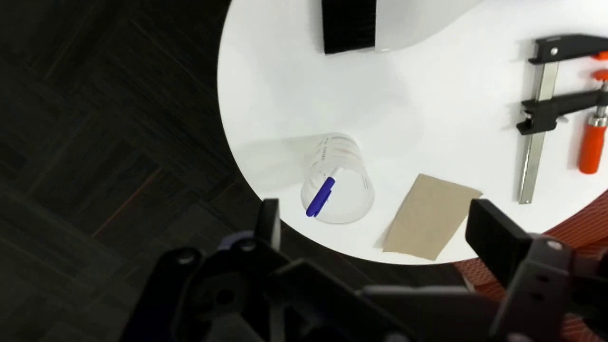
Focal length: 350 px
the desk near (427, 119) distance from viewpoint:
48 centimeters
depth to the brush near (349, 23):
41 centimeters
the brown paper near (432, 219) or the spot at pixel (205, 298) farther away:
The brown paper near (432, 219)
